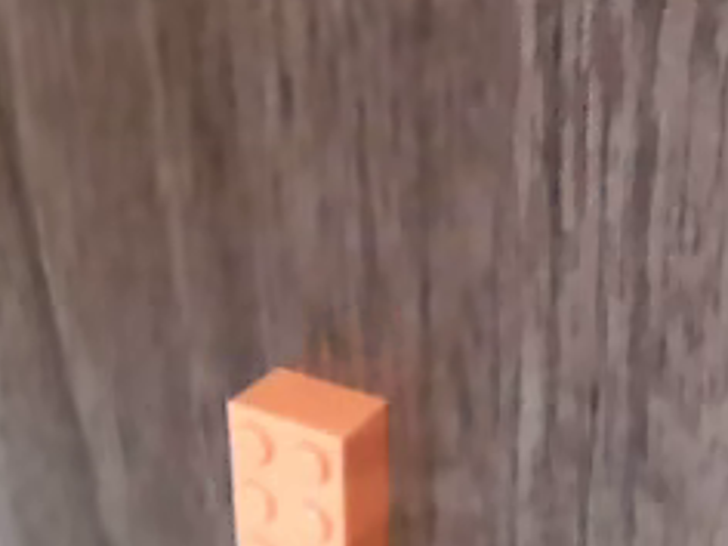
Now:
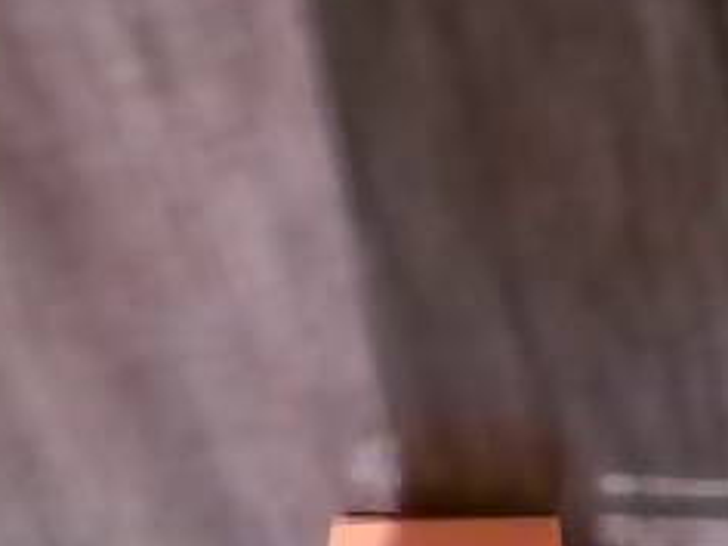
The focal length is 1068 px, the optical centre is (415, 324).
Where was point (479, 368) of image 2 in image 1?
[400, 323]
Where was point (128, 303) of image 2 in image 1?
[237, 222]
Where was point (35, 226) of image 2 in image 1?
[205, 165]
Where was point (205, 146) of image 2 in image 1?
[295, 153]
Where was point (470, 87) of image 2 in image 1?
[426, 169]
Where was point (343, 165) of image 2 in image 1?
[358, 187]
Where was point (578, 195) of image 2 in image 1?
[467, 245]
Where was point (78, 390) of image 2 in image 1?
[200, 260]
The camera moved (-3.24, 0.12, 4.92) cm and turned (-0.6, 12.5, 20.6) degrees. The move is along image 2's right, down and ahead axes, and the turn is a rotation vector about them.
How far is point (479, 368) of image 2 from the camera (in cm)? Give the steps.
Same point in image 1: (400, 323)
Lens distortion: small
With the camera's turn undone = (400, 323) rotated by (0.6, -12.5, -20.6) degrees = (166, 360)
Shift in x = 166 - 479 = -313 px
Pixels from centre = 166 - 415 = -249 px
Depth = (focal length * move right - pixels from centre * move ahead) / shift = (1068 * (-3.24) - (-249) * 4.92) / (-313) = (-3460.32 - (-1225.08)) / (-313) = -2235.24 / (-313) = 7.1 cm
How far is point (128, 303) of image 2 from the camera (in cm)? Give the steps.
Same point in image 1: (237, 222)
Lens distortion: small
With the camera's turn undone = (237, 222) rotated by (0.6, -12.5, -20.6) degrees = (-40, 321)
Shift in x = -40 - 128 = -168 px
Pixels from centre = -40 - 415 = -455 px
Depth = (focal length * move right - pixels from centre * move ahead) / shift = (1068 * (-3.24) - (-455) * 4.92) / (-168) = (-3460.32 - (-2238.6)) / (-168) = -1221.72 / (-168) = 7.3 cm
